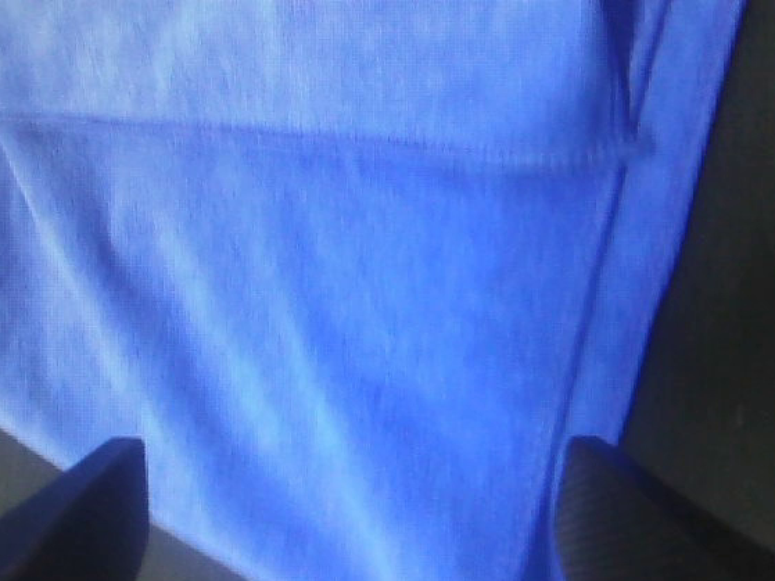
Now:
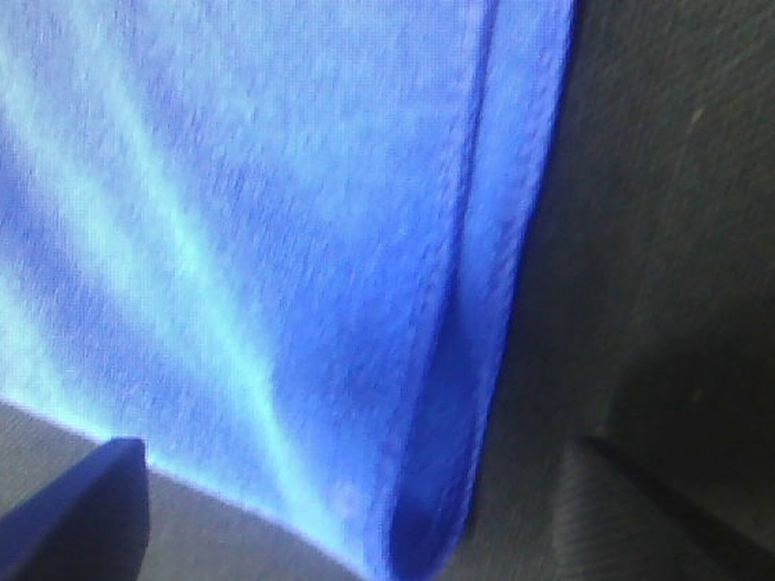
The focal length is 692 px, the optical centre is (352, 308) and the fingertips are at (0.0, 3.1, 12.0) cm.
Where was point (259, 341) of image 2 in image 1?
[382, 518]
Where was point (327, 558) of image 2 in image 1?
out of view
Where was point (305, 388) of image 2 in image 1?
[419, 564]
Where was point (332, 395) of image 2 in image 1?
[445, 570]
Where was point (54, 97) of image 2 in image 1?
[228, 303]
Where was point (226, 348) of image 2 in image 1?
[350, 517]
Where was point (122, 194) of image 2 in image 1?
[275, 382]
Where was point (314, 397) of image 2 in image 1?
[429, 568]
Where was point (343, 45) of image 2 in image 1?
[468, 317]
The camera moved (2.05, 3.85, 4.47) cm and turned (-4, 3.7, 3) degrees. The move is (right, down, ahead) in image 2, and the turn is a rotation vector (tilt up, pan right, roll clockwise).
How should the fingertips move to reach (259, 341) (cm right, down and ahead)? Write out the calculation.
In image 1: (382, 518)
Lens distortion: small
Without the rotation = (382, 518) rotated by (4, -3.7, -3) degrees = (347, 465)
Shift in y = 465 - 341 = 124 px
Pixels from centre = 465 - 308 = 157 px
Depth = (focal length × move down - pixels from centre × move ahead) / shift = (692 × 3.85 - 157 × 4.47) / 124 = (2664.2 - 701.79) / 124 = 1962.41 / 124 = 15.8 cm
Right of the camera = (x - centre x) × depth / focal length = (259 - 352) × 15.8 / 692 = -2.1 cm
Down from the camera = (y - centre y) × depth / focal length = (341 - 308) × 15.8 / 692 = 0.8 cm
From the fingertips = (right, down, depth) - fingertips = (-2.1, 0.8, 15.8) - (0.0, 3.1, 12.0) = (-2.1, -2.3, 3.8) cm
Between the fingers? no
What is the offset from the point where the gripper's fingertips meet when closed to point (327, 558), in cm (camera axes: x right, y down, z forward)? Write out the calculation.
In image 1: out of view, so can't triangulate
Depth by eye ≈ 17.1 cm
Right of the camera = (x - centre x) × depth / focal length = (327 - 352) × 17.1 / 692 = -0.6 cm
Down from the camera = (y - centre y) × depth / focal length = (558 - 308) × 17.1 / 692 = 6.2 cm
From the fingertips = (right, down, depth) - fingertips = (-0.6, 6.2, 17.1) - (0.0, 3.1, 12.0) = (-0.6, 3.1, 5.1) cm
Between the fingers? no
